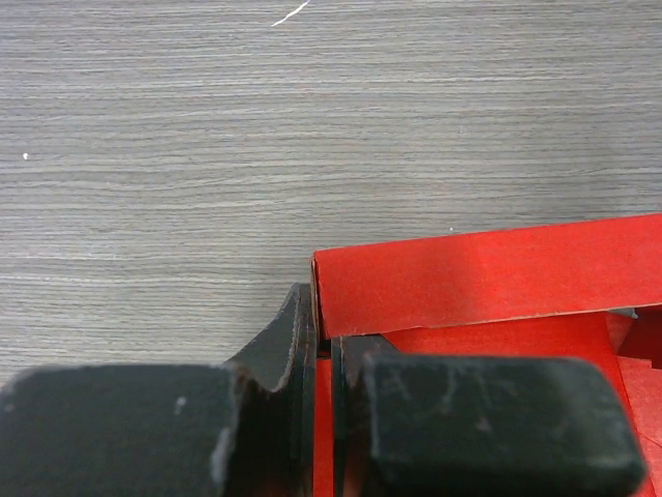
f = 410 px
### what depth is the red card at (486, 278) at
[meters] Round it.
Around 0.11 meters.

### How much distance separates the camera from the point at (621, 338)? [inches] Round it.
It's roughly 6 inches from the lens.

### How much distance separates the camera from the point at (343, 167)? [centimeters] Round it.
20 centimeters from the camera.

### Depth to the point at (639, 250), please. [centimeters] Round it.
Maybe 11 centimeters.

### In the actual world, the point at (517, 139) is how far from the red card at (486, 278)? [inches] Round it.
Straight line: 5 inches.

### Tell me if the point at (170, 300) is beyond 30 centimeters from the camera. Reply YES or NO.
NO

